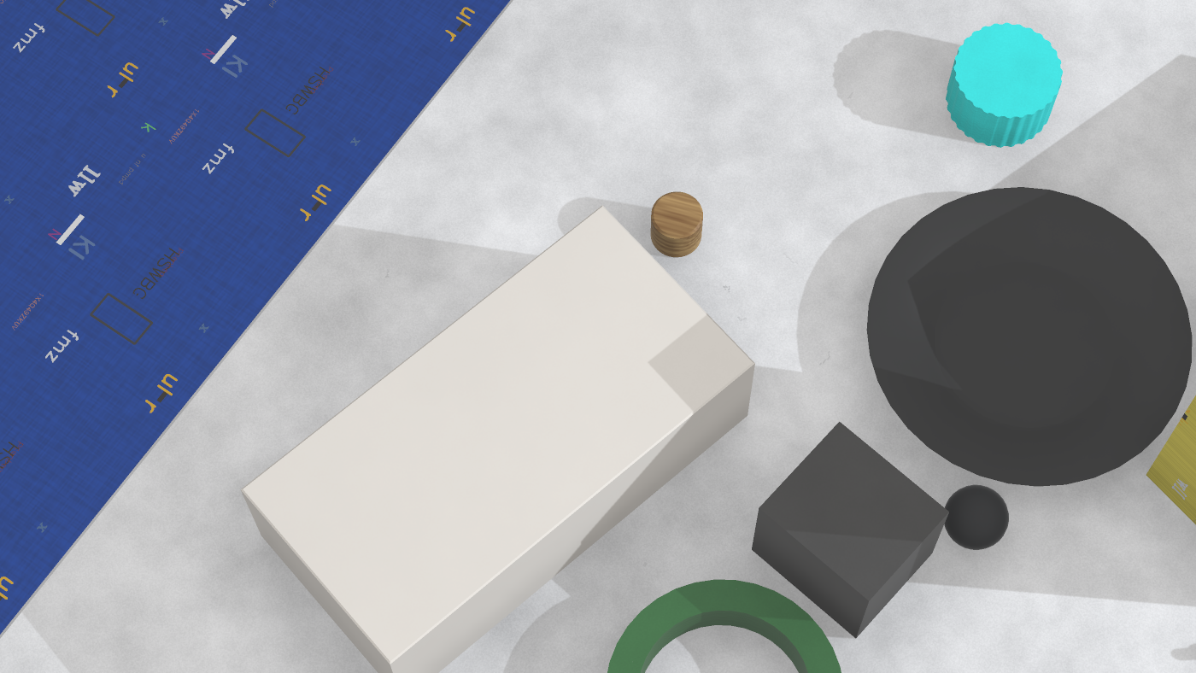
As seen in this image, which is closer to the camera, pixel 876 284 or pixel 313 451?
pixel 313 451

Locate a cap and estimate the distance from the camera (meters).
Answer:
[1004,84], 1.140 meters

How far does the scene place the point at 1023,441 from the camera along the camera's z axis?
1093mm

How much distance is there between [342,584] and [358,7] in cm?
114.0

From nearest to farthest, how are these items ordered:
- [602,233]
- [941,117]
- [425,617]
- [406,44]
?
[425,617]
[602,233]
[941,117]
[406,44]

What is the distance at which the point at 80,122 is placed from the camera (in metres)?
2.032

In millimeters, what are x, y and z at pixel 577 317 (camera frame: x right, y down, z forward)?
(-9, -9, 1055)

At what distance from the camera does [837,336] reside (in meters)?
1.123

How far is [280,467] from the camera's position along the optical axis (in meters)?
1.029

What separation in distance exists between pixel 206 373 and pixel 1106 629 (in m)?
1.038

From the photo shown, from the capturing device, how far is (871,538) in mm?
1022

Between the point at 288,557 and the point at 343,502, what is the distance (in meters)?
0.046

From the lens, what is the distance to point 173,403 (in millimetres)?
1933

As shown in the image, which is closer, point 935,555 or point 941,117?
point 935,555

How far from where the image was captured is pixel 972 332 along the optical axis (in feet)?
3.672

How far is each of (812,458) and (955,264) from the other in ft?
0.487

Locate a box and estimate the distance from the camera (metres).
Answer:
(502,448), 1.031 metres

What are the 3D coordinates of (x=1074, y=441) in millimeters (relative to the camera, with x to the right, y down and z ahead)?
(219, 49, 1091)

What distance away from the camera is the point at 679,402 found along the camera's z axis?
103.9cm
